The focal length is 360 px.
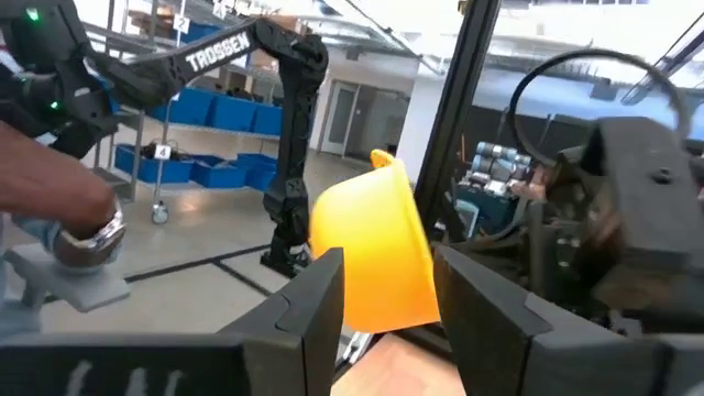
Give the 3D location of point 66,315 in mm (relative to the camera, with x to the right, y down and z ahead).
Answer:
(-1351, 541, 1653)

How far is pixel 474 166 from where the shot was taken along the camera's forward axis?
260.5 cm

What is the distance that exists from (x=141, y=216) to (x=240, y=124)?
1.133m

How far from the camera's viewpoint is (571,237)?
143mm

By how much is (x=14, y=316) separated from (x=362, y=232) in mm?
775

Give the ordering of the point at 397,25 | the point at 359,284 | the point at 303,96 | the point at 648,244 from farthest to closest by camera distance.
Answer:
the point at 397,25
the point at 303,96
the point at 359,284
the point at 648,244

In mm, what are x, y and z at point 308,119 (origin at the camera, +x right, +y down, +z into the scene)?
(-78, -140, 616)

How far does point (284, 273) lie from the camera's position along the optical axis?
2.172ft

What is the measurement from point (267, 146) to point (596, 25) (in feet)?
11.535

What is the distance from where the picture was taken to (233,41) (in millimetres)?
514

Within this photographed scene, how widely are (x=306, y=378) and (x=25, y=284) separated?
2.845 feet

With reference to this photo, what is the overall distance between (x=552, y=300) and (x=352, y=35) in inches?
205.54

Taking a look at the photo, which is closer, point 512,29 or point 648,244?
point 648,244

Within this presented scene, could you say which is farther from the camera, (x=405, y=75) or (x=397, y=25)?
(x=405, y=75)

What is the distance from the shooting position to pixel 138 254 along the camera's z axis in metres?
2.366

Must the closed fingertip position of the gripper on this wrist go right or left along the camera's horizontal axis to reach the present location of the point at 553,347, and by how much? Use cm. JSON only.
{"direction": "right", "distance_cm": 1.9}

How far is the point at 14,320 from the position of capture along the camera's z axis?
23.56 inches

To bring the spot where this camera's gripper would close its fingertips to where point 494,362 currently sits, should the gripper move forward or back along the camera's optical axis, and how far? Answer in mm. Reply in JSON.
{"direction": "back", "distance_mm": 40}

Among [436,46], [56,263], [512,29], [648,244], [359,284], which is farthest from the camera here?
[436,46]

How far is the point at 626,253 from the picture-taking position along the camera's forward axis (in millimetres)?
90

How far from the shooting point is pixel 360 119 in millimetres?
5245

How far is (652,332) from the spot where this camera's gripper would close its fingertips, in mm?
114

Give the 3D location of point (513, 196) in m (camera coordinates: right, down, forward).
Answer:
(1.121, -0.027, 2.488)

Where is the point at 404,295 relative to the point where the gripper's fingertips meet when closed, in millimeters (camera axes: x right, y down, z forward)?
(9, 18, 27)

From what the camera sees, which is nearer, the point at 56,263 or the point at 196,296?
the point at 56,263

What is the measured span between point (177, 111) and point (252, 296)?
151.7cm

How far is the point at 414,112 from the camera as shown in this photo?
506.0cm
